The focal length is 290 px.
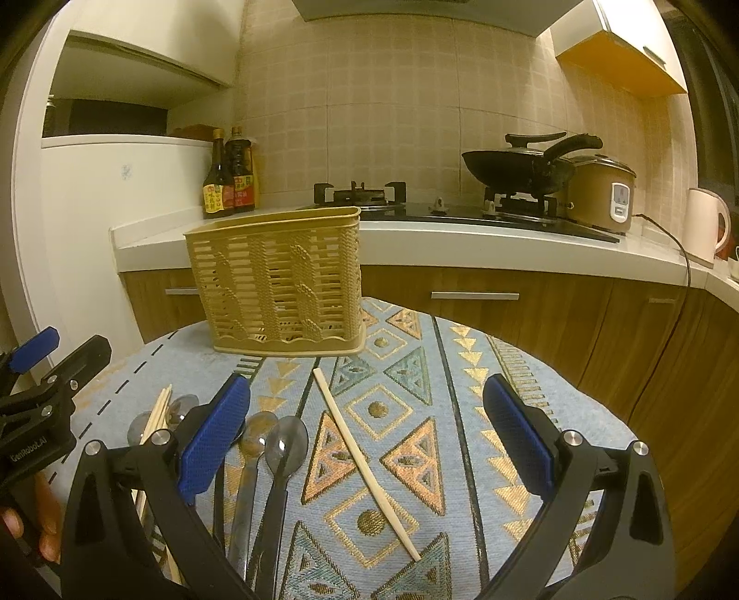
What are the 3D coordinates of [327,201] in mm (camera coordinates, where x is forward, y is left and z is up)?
(682, 104, 251)

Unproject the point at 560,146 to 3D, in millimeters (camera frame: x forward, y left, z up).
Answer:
(387, -362, 292)

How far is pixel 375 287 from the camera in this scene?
420mm

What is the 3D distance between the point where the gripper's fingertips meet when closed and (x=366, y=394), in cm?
12.4

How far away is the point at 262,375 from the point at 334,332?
3.46 inches

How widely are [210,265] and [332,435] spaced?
0.20 metres

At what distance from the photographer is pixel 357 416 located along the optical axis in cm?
22.0

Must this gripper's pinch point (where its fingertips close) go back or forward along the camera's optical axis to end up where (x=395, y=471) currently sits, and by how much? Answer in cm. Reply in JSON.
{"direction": "forward", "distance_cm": 4.0}

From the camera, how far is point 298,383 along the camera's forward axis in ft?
0.85

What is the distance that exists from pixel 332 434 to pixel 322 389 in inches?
2.12

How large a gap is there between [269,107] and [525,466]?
111.7 cm

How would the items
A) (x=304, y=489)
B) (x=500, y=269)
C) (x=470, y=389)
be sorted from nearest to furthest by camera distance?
(x=304, y=489), (x=470, y=389), (x=500, y=269)

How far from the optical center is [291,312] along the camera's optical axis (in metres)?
0.28

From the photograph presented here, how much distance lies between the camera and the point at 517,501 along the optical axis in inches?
5.22

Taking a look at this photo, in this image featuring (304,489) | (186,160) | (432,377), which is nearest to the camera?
(304,489)

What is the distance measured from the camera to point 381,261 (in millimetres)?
393

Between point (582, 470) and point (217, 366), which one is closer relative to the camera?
point (582, 470)

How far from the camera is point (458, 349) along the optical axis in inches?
11.71

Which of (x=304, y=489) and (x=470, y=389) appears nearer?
(x=304, y=489)

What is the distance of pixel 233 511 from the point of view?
0.13 metres

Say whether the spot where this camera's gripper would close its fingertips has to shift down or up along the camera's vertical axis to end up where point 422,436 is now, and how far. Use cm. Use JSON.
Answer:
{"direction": "down", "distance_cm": 6.7}

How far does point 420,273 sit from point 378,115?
706 millimetres

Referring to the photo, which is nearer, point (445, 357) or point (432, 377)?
point (432, 377)

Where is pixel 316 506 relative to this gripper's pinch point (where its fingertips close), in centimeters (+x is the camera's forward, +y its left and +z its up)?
(1.5, 3.4, -9.4)

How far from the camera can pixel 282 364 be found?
287 mm

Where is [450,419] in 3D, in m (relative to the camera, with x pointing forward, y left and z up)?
(0.211, -0.066, -0.097)

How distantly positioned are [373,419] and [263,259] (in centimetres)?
17.3
